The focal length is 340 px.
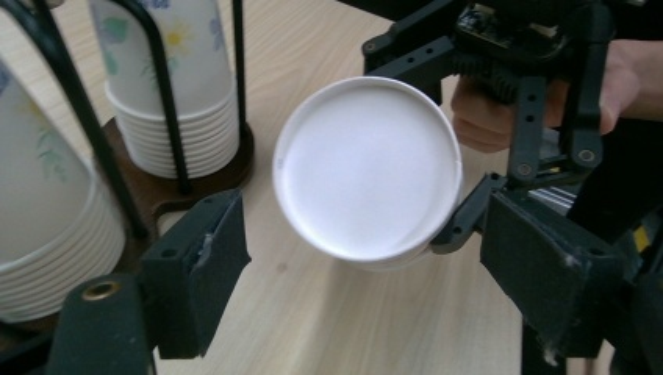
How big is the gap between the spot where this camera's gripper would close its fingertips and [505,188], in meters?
0.07

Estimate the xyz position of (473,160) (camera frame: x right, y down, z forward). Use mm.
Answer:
(129, -25, 309)

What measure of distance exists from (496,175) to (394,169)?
0.223 ft

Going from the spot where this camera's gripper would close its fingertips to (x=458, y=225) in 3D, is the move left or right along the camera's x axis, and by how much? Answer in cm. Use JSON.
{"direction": "right", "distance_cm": 4.1}

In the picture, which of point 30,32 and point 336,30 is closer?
point 30,32

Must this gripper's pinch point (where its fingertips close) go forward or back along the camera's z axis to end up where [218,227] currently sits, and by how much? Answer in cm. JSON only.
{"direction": "back", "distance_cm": 3.6}

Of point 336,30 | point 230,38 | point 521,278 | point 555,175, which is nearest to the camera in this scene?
point 521,278

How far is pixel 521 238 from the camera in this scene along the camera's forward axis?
0.08m

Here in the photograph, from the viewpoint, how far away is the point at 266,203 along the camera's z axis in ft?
0.78

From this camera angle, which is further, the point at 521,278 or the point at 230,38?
the point at 230,38

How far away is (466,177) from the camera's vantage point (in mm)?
293

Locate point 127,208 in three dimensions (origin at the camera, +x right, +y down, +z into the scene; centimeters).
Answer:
(-10.5, 1.1, 17.2)

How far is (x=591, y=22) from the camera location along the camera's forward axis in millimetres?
143

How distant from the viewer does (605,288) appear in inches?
2.39

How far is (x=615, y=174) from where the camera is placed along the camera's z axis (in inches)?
14.74

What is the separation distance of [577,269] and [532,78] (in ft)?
0.37

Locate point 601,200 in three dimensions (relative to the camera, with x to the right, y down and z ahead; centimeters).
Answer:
(32.1, 1.6, 40.2)

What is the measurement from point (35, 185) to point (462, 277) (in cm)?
23.1

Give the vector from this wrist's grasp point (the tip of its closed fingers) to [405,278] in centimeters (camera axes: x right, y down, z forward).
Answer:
(3.8, 5.2, 10.7)

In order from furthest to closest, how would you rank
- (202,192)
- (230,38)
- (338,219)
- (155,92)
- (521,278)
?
(230,38) → (202,192) → (155,92) → (338,219) → (521,278)

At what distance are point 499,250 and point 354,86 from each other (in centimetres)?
6.0

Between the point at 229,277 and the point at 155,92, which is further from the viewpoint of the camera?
the point at 155,92

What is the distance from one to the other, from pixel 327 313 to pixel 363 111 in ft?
0.45

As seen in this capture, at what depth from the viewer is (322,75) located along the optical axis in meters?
0.35

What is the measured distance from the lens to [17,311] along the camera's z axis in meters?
0.15

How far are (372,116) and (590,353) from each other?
74 mm

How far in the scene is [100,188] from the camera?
0.538 ft
